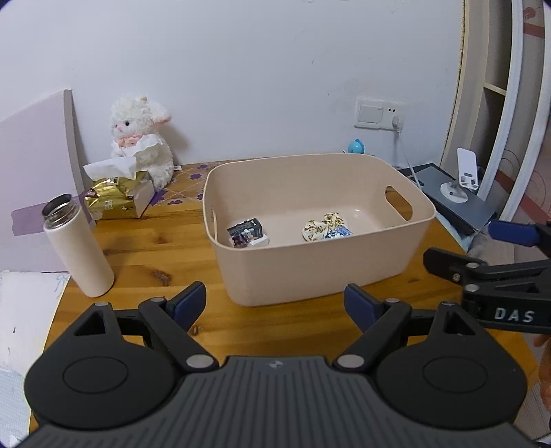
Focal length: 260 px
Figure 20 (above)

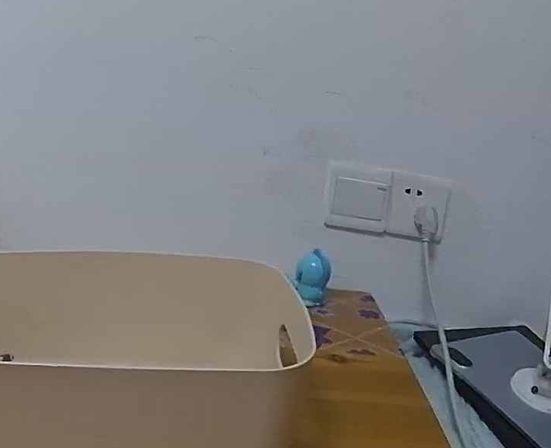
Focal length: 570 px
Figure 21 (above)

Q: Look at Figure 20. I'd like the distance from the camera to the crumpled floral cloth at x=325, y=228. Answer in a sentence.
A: Along the camera's viewing axis, the crumpled floral cloth at x=325, y=228 is 42.2 cm out.
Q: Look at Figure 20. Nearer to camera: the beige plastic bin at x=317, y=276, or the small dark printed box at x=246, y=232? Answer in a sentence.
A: Comparing the beige plastic bin at x=317, y=276 and the small dark printed box at x=246, y=232, the smaller distance from the camera belongs to the beige plastic bin.
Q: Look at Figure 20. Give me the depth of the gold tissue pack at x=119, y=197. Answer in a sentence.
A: The depth of the gold tissue pack at x=119, y=197 is 45.9 cm.
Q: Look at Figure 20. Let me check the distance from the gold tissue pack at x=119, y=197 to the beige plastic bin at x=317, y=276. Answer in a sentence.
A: A string stretched from the gold tissue pack at x=119, y=197 to the beige plastic bin at x=317, y=276 would measure 42.5 cm.
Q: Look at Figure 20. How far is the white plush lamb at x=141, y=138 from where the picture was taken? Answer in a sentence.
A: From the lens, the white plush lamb at x=141, y=138 is about 49.6 cm away.
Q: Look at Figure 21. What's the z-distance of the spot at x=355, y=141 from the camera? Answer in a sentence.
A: Measured from the camera, the spot at x=355, y=141 is 77.7 cm away.
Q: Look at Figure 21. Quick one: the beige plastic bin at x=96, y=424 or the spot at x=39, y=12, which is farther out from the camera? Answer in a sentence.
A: Of the spot at x=39, y=12 and the beige plastic bin at x=96, y=424, the one sitting further away is the spot at x=39, y=12.
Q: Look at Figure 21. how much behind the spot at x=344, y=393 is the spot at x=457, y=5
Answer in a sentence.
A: From the viewpoint, the spot at x=457, y=5 is farther than the spot at x=344, y=393 by approximately 20.2 cm.
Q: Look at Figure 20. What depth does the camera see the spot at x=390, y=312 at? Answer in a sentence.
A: The camera's distance to the spot at x=390, y=312 comes out to 8.8 cm.
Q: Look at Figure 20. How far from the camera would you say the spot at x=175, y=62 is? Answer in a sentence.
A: The spot at x=175, y=62 sits 50.2 cm from the camera.
